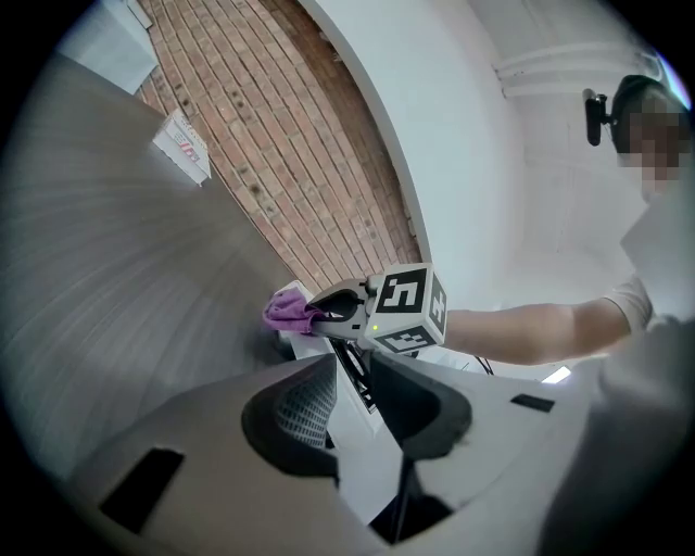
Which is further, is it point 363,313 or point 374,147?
point 374,147

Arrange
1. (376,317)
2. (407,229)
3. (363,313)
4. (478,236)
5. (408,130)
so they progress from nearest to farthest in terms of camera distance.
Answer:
(376,317) → (363,313) → (408,130) → (407,229) → (478,236)

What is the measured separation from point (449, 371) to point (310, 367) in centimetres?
6.6

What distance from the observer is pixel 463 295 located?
122.1 cm

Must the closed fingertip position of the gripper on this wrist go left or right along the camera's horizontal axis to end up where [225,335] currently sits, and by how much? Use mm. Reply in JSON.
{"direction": "left", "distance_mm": 167}

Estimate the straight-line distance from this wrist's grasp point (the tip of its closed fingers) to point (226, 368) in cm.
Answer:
15.6

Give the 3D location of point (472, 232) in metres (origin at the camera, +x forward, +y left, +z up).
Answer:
(0.958, -0.841, 0.291)

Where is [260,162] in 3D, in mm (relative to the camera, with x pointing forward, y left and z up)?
(519, 351, 440)

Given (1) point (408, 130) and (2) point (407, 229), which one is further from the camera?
(2) point (407, 229)

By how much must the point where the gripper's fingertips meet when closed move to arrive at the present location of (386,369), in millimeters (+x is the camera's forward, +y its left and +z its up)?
(-28, -12, 1)

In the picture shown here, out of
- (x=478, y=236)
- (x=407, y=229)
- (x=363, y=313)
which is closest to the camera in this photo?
(x=363, y=313)

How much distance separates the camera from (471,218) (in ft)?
2.946

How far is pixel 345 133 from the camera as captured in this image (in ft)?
1.914

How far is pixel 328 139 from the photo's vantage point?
0.573m

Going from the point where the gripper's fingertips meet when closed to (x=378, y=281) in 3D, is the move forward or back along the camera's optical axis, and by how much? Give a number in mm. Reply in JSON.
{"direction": "forward", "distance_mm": 89}

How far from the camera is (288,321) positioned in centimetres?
22.1

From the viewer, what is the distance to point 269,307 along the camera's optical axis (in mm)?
236

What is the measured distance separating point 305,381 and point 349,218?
2.495ft

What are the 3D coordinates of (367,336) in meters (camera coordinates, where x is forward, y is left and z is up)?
(0.159, -0.017, -0.061)

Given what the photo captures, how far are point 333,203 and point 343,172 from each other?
14.8cm

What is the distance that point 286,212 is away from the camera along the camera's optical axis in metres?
0.638

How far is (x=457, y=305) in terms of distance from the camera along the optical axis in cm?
124.9

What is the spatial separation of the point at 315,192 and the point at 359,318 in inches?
24.50

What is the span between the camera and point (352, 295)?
0.240 meters

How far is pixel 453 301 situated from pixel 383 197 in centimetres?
98.3

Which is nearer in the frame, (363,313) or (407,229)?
(363,313)

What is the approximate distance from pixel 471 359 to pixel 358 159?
289.3 cm
